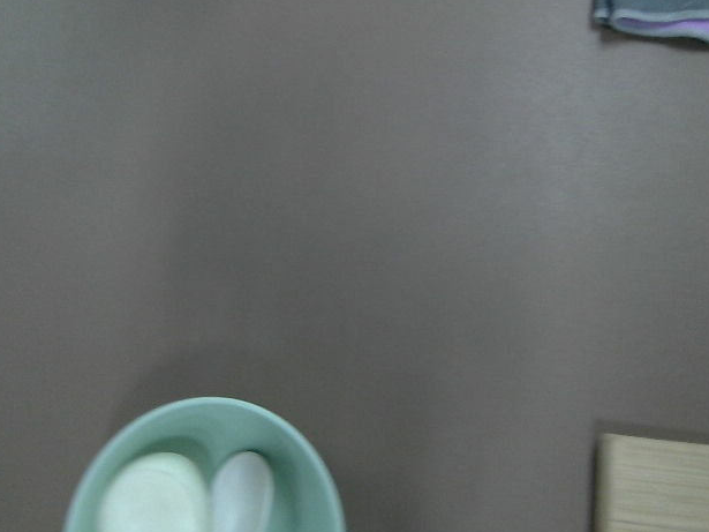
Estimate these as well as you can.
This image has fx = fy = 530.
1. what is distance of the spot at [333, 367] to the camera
It's roughly 31.4 centimeters from the lens.
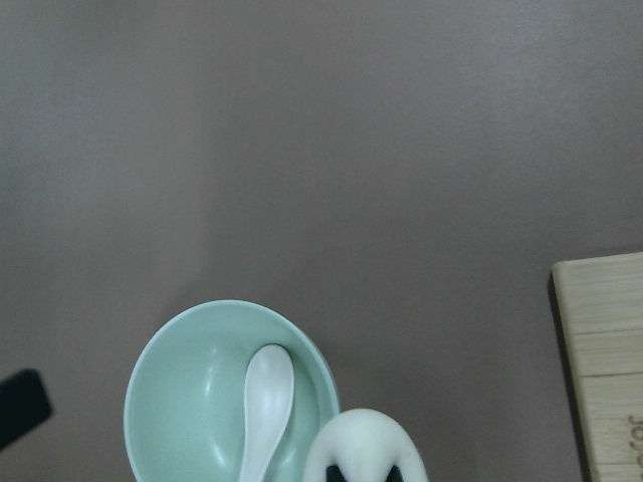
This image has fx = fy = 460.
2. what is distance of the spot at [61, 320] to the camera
It's roughly 37.4 centimeters from the lens.
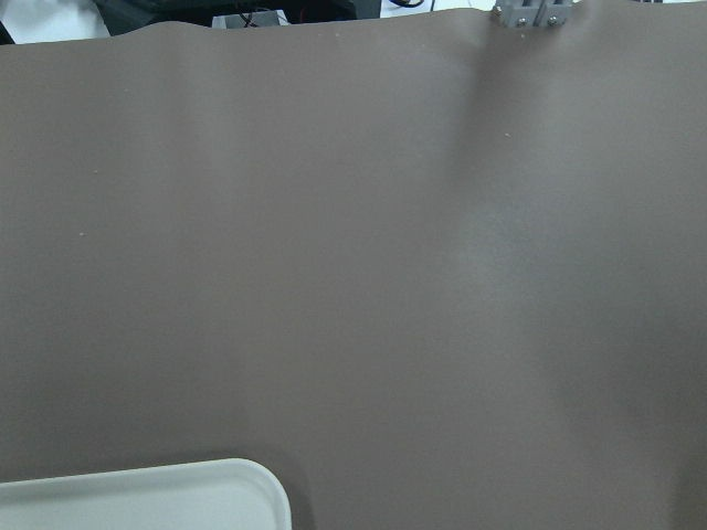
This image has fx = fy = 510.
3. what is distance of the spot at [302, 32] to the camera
It's roughly 49.0 centimeters from the lens.
